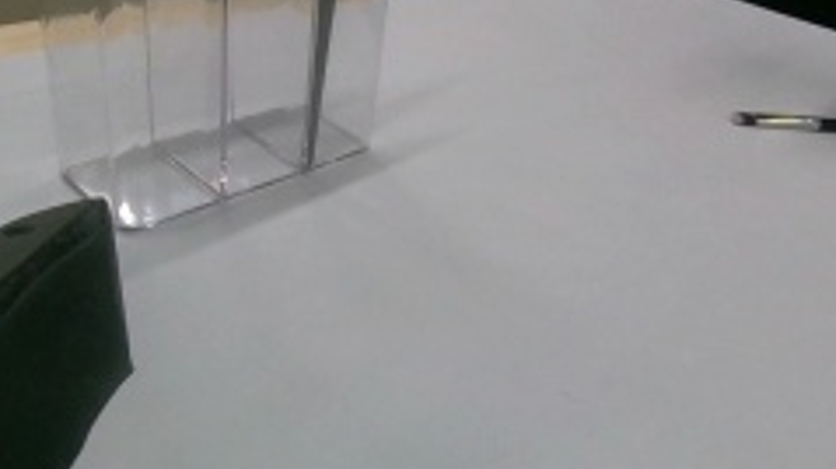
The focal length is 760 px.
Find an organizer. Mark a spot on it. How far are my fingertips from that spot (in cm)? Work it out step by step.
Where the fingertips would meet: at (481, 225), depth ≈ 11.4 cm
Organizer: at (190, 8), depth ≈ 26.2 cm
Ahead = object depth - fingertip depth = 26.2 - 11.4 = 14.8 cm
Right of the fingertips ≈ -8.8 cm
Down from the fingertips ≈ -6.5 cm
Straight-line distance = √(ahead² + right² + down²) = √(14.8² + (-8.8)² + (-6.5)²) = 18.4 cm
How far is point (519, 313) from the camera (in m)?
0.278
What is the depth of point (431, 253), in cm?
30.2
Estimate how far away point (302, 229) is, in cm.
30.5
